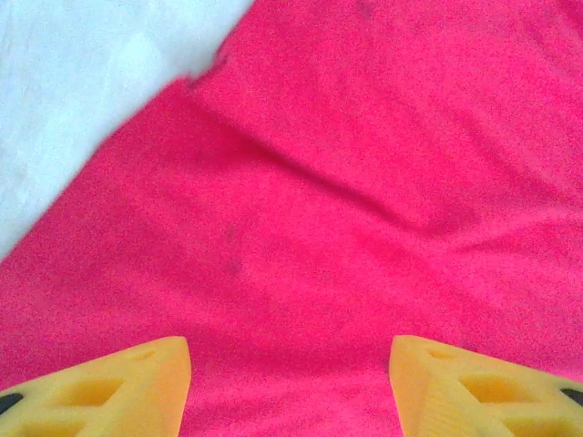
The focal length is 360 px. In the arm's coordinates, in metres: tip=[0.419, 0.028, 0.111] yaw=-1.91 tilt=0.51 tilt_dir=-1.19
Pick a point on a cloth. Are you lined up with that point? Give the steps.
Cloth: at (365, 177)
Spot straight below the gripper: (215, 270)
Offset right in the image ≈ 0.085 m
Offset up in the image ≈ 0.045 m
Image right, in the arm's axes = (cos(yaw), sin(yaw)) = (cos(-1.91), sin(-1.91)) = (-0.333, -0.943)
Image up, in the arm's axes = (-sin(yaw), cos(yaw)) = (0.943, -0.333)
Move = offset right × image right + offset up × image up = 0.085 × (-0.333, -0.943) + 0.045 × (0.943, -0.333) = (0.014, -0.095) m
Target = tip + move = (0.419, 0.028) + (0.014, -0.095) = (0.433, -0.067) m
Length of the move = √(0.014² + (-0.095)²) = 0.096 m
Lined up (within 0.02 m)? 0.096 ≥ 0.02, so no
